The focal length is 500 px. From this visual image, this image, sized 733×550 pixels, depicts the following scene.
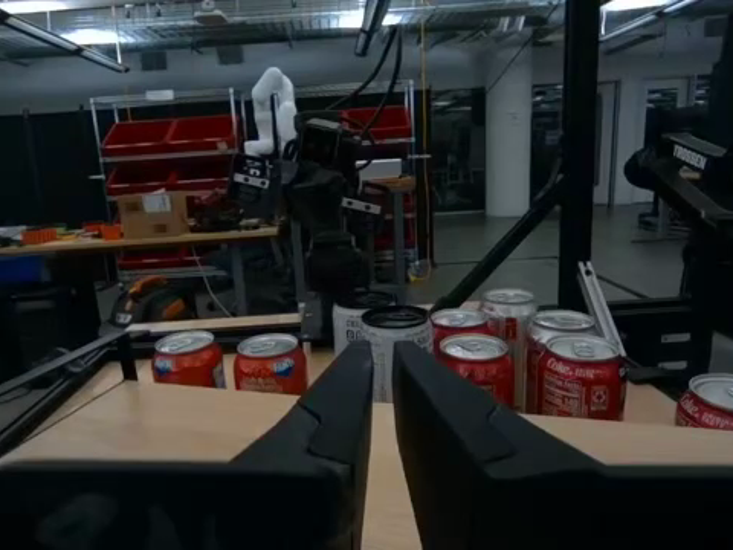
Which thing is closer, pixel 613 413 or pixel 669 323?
pixel 613 413

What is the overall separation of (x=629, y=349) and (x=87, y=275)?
2979 millimetres

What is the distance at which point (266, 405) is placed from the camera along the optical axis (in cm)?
29.1

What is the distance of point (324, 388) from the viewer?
0.08 meters

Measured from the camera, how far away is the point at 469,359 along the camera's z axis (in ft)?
1.31

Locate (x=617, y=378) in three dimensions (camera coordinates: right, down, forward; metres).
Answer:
(0.189, 0.078, 0.383)

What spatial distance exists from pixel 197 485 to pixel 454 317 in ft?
1.53

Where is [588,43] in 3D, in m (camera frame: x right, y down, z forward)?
(0.287, -0.300, 0.655)

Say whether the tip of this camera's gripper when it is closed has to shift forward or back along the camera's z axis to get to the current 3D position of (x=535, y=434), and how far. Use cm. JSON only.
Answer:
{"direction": "back", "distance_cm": 4.4}

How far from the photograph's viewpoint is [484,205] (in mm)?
4987

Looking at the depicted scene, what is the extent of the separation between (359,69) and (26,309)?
3.52 m

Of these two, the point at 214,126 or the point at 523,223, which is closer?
the point at 523,223

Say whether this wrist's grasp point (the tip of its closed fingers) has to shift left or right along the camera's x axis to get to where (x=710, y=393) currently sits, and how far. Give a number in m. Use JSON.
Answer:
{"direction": "right", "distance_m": 0.216}

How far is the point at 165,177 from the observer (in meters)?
3.74

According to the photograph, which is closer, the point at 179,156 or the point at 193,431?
the point at 193,431

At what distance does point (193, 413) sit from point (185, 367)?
6.82 inches

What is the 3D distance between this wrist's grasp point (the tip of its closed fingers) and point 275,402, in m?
0.20

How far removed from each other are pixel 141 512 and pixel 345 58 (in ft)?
16.77

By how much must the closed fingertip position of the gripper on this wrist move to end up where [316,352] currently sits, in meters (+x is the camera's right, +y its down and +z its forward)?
(-0.080, 0.097, 0.637)

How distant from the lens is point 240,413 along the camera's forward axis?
282mm

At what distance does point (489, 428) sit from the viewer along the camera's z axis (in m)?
0.07

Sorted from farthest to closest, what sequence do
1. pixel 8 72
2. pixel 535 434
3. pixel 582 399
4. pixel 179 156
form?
pixel 8 72 > pixel 179 156 > pixel 582 399 > pixel 535 434

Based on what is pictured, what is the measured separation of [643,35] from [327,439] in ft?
18.62

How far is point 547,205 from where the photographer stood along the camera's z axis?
752 millimetres

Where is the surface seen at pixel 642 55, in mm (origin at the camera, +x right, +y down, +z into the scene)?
(2536, -2024, 4689)

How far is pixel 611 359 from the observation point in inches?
15.18

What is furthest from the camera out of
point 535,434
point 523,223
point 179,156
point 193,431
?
point 179,156
